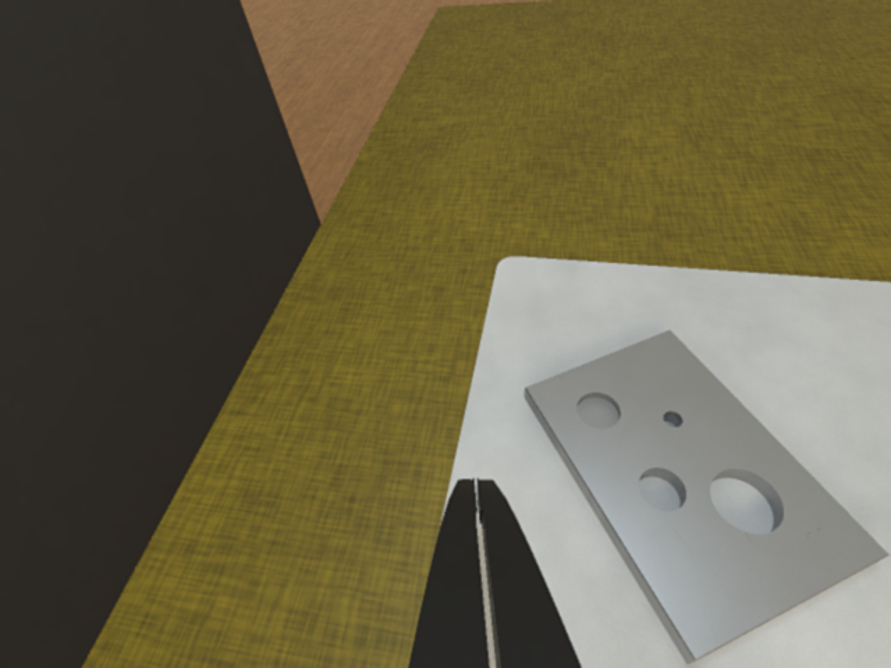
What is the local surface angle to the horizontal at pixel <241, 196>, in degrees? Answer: about 90 deg
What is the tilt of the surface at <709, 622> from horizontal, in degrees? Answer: about 0 deg
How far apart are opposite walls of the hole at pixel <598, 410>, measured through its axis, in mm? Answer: about 19 mm
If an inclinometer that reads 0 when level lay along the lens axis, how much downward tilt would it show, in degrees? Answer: about 50 deg
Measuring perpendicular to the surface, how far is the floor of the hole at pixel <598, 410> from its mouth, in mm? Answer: about 4 mm
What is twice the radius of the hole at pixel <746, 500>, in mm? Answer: about 25 mm
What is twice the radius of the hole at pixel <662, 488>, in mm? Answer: about 18 mm
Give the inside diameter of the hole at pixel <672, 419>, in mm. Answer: about 8 mm
